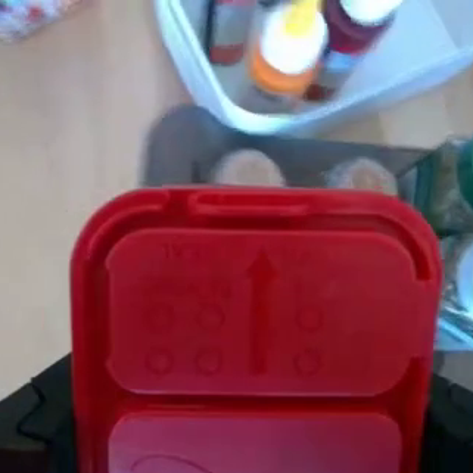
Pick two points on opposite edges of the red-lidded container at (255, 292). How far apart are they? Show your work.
Actual size ≈ 4.8 cm
Opposite edges: (74, 358), (431, 358)
Size in pixels = 431 - 74 = 357 px
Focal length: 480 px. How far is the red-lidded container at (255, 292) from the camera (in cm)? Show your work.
Depth = focal length · actual size / size in pixels = 480 · 4.8 / 357 = 6.5 cm
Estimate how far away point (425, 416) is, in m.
0.065
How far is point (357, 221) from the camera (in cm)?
6.4
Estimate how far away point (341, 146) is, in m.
0.307
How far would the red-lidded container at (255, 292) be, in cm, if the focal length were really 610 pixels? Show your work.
Depth = focal length · actual size / size in pixels = 610 · 4.8 / 357 = 8.2 cm
